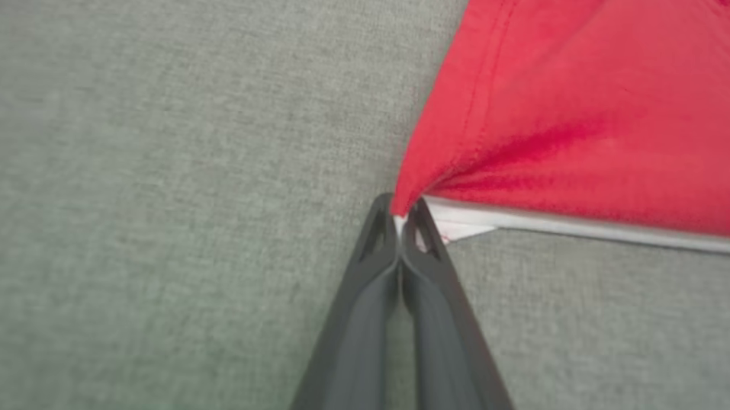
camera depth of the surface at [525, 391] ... 3 in
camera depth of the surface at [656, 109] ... 5 in
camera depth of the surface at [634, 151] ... 5 in
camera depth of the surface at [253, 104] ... 5 in
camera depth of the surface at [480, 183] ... 4 in
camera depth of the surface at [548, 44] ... 6 in
